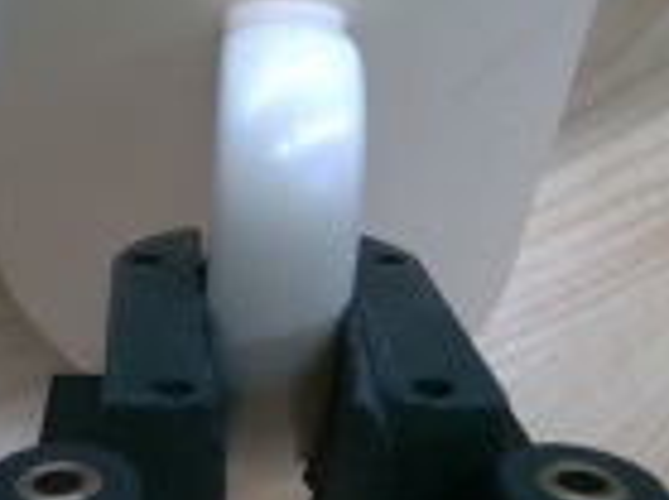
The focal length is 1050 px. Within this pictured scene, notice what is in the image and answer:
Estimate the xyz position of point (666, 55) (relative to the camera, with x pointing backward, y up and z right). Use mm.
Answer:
(-299, 52, 87)

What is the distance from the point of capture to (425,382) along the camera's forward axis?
0.263 ft

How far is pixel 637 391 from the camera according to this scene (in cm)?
22.4

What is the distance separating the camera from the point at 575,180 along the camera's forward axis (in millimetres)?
262

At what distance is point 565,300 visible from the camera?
23.6cm

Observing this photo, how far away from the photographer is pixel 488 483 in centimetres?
7.7

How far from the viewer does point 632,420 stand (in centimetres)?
21.9

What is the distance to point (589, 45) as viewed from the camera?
296 millimetres

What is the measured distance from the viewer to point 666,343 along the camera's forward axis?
0.233m

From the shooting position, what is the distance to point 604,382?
0.223 meters
